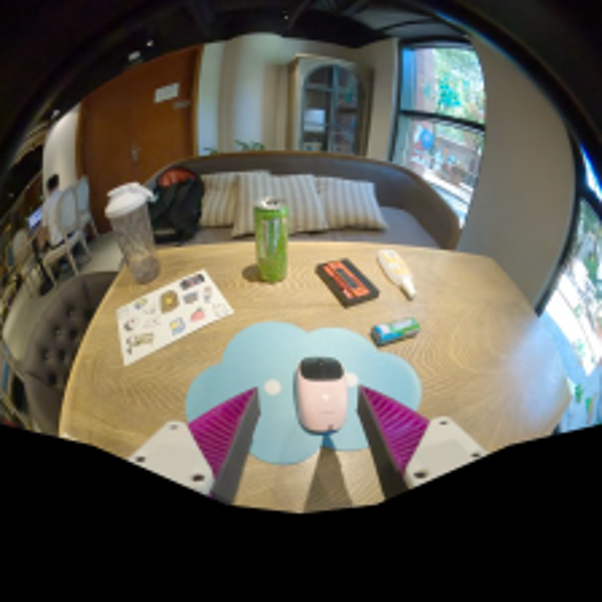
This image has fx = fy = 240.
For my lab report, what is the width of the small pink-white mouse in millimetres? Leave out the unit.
55
